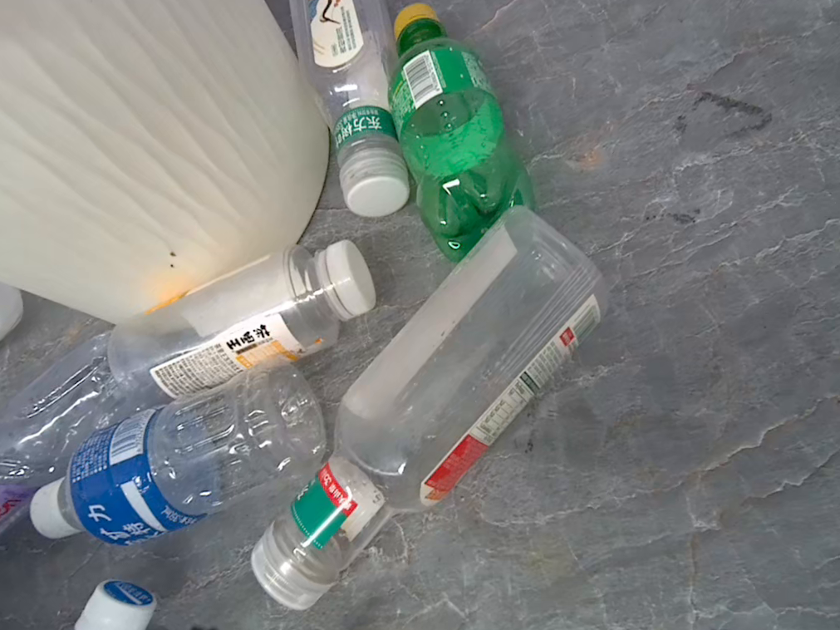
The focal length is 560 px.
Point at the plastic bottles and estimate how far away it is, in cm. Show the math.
Position in the image: (205, 461)
Edges: (153, 409), (200, 520)
Apparent size = sqrt((200 - 153)^2 + (520 - 409)^2) = 121 px
True size: about 6.0 cm
Distance from the camera = focal length * true size / apparent size = 560 * 6.0 / 121 = 27.8 cm
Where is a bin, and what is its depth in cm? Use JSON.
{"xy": [41, 125], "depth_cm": 22.5}
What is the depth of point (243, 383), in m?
0.283
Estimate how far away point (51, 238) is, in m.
0.267
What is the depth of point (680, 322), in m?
0.287
